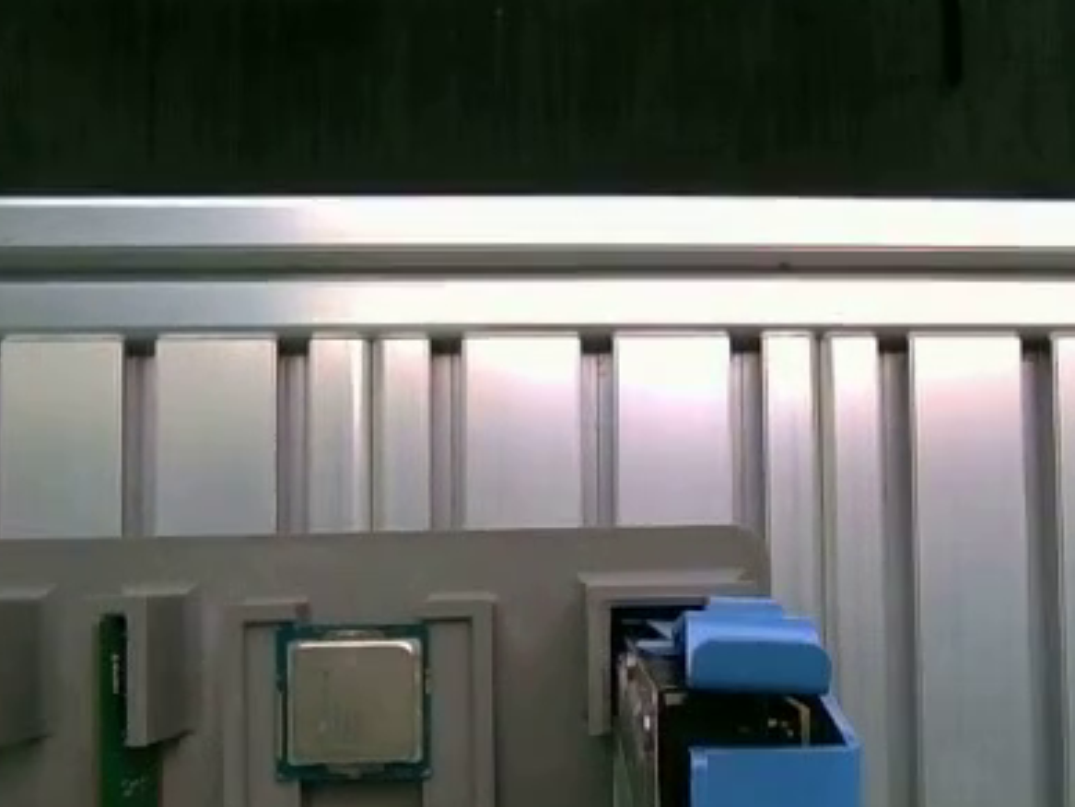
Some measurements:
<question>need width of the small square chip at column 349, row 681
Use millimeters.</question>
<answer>35 millimeters</answer>
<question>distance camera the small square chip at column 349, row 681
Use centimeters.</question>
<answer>26.4 centimeters</answer>
